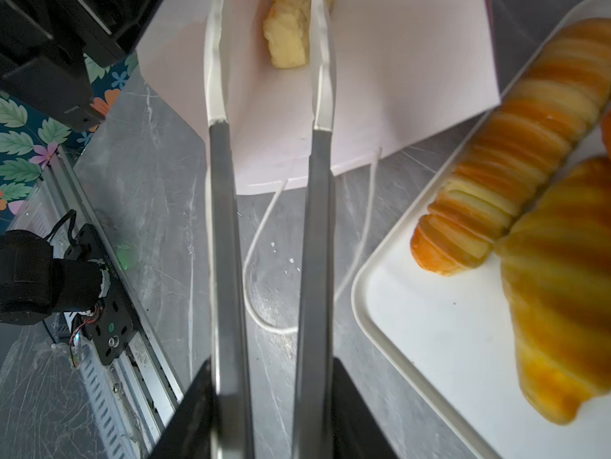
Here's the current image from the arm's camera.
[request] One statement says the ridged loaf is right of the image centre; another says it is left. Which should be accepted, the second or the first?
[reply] the first
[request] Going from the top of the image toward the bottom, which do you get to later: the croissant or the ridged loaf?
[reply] the croissant
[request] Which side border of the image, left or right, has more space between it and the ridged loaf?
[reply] left
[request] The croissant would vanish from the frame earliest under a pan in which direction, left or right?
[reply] left
